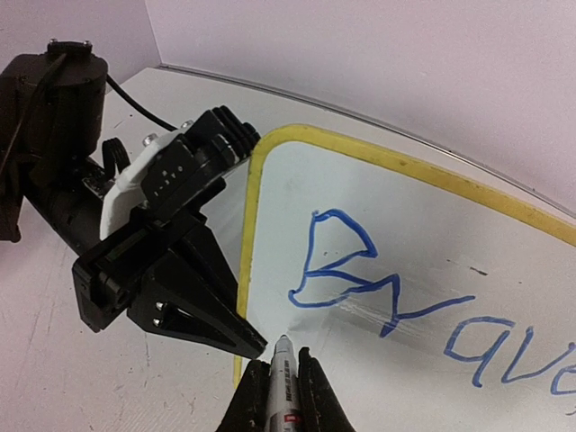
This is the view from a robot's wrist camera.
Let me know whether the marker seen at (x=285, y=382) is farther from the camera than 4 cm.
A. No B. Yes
B
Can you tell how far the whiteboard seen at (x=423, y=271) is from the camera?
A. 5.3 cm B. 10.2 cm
B
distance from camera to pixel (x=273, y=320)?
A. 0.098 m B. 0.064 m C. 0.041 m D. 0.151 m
D
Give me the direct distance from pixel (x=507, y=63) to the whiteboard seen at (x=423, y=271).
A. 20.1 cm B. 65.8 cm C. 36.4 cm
C
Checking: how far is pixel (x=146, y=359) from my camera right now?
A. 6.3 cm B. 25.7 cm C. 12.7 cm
B
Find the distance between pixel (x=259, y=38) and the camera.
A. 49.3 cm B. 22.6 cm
A
